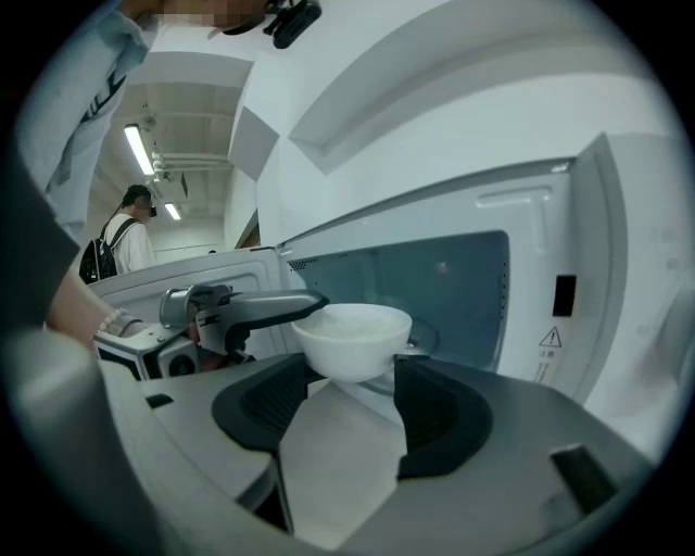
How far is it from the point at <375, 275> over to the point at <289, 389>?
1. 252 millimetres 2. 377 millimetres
2. 377 millimetres
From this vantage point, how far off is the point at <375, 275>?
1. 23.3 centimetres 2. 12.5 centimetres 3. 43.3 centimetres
3. 43.3 centimetres
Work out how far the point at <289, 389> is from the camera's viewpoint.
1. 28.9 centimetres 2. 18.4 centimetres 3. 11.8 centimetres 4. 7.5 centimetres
4. 7.5 centimetres
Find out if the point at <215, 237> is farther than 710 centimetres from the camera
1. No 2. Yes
1. No
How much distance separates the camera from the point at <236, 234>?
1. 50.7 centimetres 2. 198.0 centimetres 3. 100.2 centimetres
2. 198.0 centimetres
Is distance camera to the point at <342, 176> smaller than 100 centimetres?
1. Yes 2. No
1. Yes
